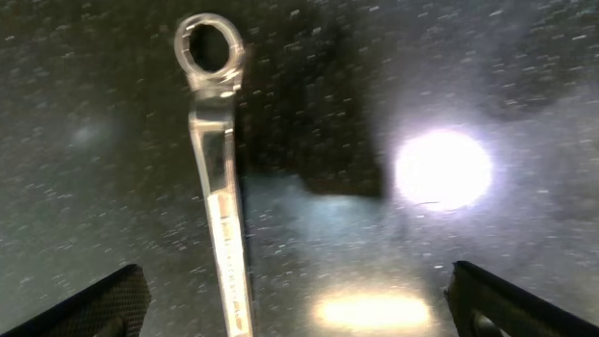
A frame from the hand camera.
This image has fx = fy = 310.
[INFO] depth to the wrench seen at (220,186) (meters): 0.128
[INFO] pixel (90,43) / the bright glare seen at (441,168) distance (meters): 0.144
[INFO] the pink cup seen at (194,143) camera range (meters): not found
